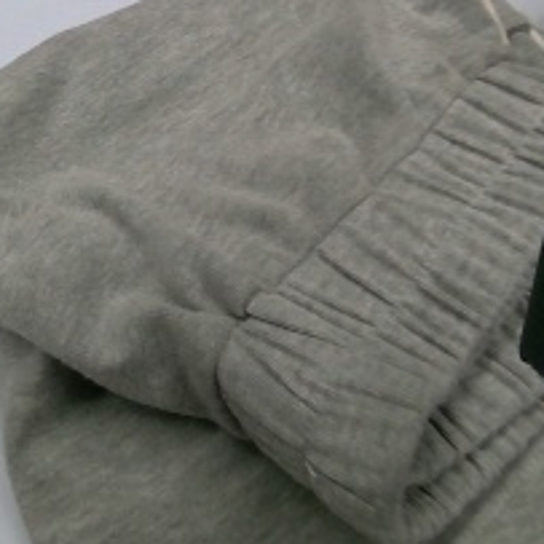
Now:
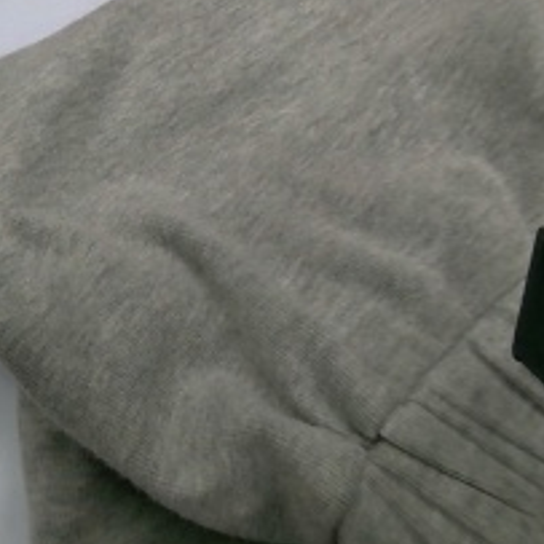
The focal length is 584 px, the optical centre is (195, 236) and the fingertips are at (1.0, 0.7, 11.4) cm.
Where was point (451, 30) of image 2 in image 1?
[312, 38]
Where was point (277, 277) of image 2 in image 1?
[185, 227]
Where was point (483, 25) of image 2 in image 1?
[333, 32]
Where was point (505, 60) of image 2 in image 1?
[347, 55]
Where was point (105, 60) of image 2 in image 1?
[48, 80]
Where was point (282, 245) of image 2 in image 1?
[189, 205]
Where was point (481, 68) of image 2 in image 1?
[332, 63]
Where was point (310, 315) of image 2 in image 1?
[207, 249]
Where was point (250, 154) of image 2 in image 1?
[166, 145]
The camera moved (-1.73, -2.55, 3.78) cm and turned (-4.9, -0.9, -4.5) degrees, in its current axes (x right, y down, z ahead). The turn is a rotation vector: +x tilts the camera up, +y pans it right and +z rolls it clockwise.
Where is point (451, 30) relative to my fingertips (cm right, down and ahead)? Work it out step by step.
Match in image 1: (312, 38)
Lens distortion: small
Corrected for the turn = (312, 38) rotated by (4.9, 0.9, 4.5) degrees = (343, -10)
Shift in x = 343 - 451 = -108 px
Pixels from centre = 343 - 195 = 148 px
Depth = (focal length × move right - pixels from centre × move ahead) / shift = (584 × (-1.73) - 148 × 3.78) / (-108) = (-1010.32 - 559.44) / (-108) = -1569.76 / (-108) = 14.5 cm
Right of the camera = (x - centre x) × depth / focal length = (451 - 195) × 14.5 / 584 = 6.4 cm
Down from the camera = (y - centre y) × depth / focal length = (30 - 236) × 14.5 / 584 = -5.1 cm
From the fingertips = (right, down, depth) - fingertips = (6.4, -5.1, 14.5) - (1.0, 0.7, 11.4) = (5.4, -5.8, 3.1) cm
Between the fingers? no
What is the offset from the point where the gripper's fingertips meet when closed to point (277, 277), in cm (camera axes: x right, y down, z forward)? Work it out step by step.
Match in image 1: (185, 227)
Lens distortion: small
Corrected for the turn = (185, 227) rotated by (4.9, 0.9, 4.5) degrees = (197, 177)
Shift in y = 177 - 277 = -100 px
Pixels from centre = 177 - 236 = -59 px
Depth = (focal length × move down - pixels from centre × move ahead) / shift = (584 × (-2.55) - (-59) × 3.78) / (-100) = (-1489.2 - (-223.02)) / (-100) = -1266.18 / (-100) = 12.7 cm
Right of the camera = (x - centre x) × depth / focal length = (277 - 195) × 12.7 / 584 = 1.8 cm
Down from the camera = (y - centre y) × depth / focal length = (277 - 236) × 12.7 / 584 = 0.9 cm
From the fingertips = (right, down, depth) - fingertips = (1.8, 0.9, 12.7) - (1.0, 0.7, 11.4) = (0.8, 0.2, 1.3) cm
Between the fingers? maybe
